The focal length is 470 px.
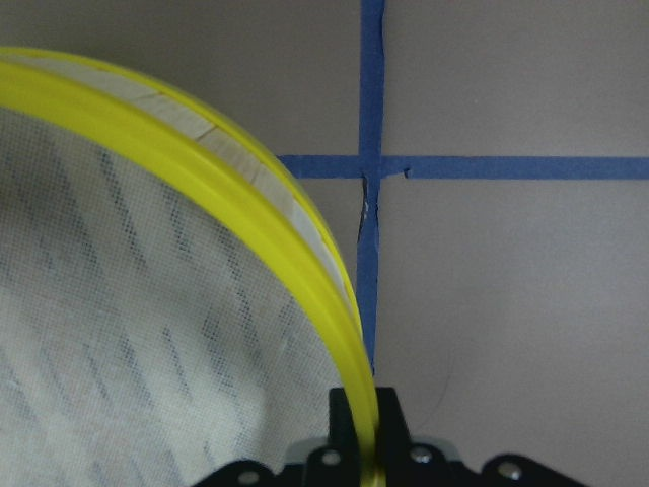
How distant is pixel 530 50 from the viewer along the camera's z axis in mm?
190

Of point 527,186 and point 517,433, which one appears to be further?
point 517,433

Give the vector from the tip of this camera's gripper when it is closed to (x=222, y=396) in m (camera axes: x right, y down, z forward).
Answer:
(-0.049, -0.005, 0.007)

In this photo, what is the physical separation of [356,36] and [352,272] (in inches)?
3.97

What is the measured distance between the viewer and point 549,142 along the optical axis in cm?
20.3

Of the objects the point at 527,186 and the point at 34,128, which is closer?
the point at 34,128

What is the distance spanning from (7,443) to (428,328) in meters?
0.181

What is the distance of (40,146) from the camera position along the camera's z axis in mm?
131

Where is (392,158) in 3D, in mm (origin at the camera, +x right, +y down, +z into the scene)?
(27, -35, 201)

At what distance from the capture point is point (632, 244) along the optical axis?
0.722 feet

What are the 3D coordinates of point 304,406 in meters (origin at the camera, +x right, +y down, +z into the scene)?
(-0.009, 0.058, 0.163)

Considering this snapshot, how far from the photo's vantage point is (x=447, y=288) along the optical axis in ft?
0.730

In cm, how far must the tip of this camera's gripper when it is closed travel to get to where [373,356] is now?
7.4

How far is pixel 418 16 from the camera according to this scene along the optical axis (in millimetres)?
184

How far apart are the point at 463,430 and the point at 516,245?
10.6cm

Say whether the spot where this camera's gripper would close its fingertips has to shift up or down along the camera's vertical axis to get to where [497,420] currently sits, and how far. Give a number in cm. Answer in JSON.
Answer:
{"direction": "down", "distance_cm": 3.6}

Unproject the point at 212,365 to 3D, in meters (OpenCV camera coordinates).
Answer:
(-0.041, 0.043, 0.162)

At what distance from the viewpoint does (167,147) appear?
98mm

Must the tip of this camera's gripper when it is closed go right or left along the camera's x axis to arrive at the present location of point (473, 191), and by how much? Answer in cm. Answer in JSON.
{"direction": "right", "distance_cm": 5.2}

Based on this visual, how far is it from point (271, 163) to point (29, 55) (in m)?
0.062

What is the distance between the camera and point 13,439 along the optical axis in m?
0.173

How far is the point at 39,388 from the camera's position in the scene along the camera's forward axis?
16.4cm

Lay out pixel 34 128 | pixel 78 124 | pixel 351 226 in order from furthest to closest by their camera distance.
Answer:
pixel 351 226
pixel 34 128
pixel 78 124

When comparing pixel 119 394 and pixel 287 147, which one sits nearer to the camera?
pixel 119 394

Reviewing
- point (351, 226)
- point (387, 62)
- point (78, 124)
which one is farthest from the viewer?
point (351, 226)

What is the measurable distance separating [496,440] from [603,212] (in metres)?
0.132

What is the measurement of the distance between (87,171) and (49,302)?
4.8cm
